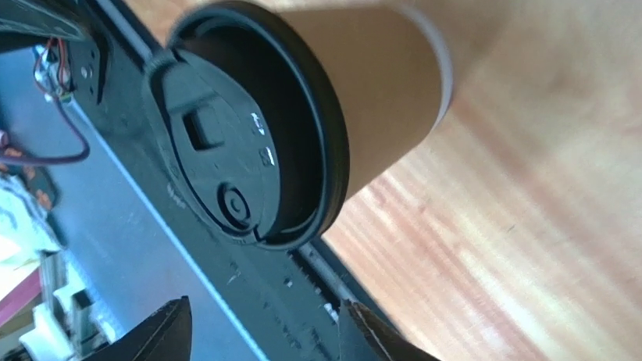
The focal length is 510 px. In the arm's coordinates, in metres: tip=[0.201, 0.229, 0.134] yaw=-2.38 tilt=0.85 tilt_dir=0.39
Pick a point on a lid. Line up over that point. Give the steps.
Lid: pixel (237, 83)
Spot straight below the gripper: (474, 175)
Error right in the picture ~ -0.030 m
Error up in the picture ~ 0.056 m
Picture right, in the arm's axes = (cos(yaw), sin(yaw)) = (cos(-2.38), sin(-2.38)) = (-0.724, -0.690)
Picture up, in the arm's axes = (-sin(yaw), cos(yaw)) = (0.690, -0.724)
Move = error right * picture right + error up * picture up = -0.030 * (-0.724, -0.690) + 0.056 * (0.690, -0.724) = (0.060, -0.020) m
Target = tip + move = (0.201, 0.229) + (0.060, -0.020) = (0.261, 0.209) m
Length of the move = sqrt(0.060**2 + (-0.020)**2) = 0.063 m
Lined up before moving (within 0.02 m)? 0.063 >= 0.02, so no
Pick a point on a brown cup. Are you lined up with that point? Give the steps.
Brown cup: pixel (376, 44)
Spot straight below the gripper: (474, 175)
Error right in the picture ~ -0.025 m
Error up in the picture ~ 0.058 m
Picture right, in the arm's axes = (cos(yaw), sin(yaw)) = (cos(-2.38), sin(-2.38)) = (-0.724, -0.690)
Picture up, in the arm's axes = (-sin(yaw), cos(yaw)) = (0.690, -0.724)
Move = error right * picture right + error up * picture up = -0.025 * (-0.724, -0.690) + 0.058 * (0.690, -0.724) = (0.058, -0.025) m
Target = tip + move = (0.201, 0.229) + (0.058, -0.025) = (0.259, 0.204) m
Length of the move = sqrt(0.058**2 + (-0.025)**2) = 0.063 m
Lined up (within 0.02 m)? 0.063 >= 0.02, so no
